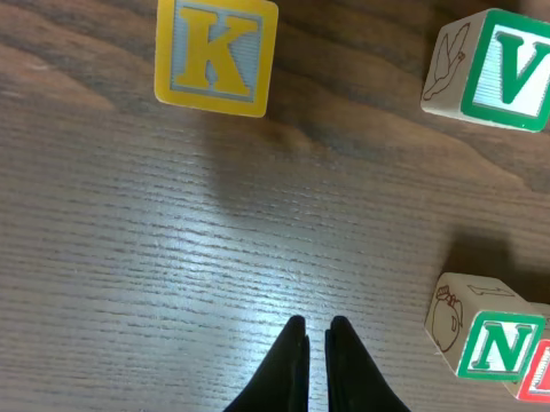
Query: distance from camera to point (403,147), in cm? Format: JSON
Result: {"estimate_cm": 13.8}
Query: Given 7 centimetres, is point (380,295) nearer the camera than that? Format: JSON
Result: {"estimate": false}
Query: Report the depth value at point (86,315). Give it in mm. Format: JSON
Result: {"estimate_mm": 154}
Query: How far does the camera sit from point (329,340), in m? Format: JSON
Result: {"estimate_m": 0.082}
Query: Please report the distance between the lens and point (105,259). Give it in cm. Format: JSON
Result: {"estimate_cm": 14.7}
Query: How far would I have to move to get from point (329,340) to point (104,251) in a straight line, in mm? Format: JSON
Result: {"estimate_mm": 100}
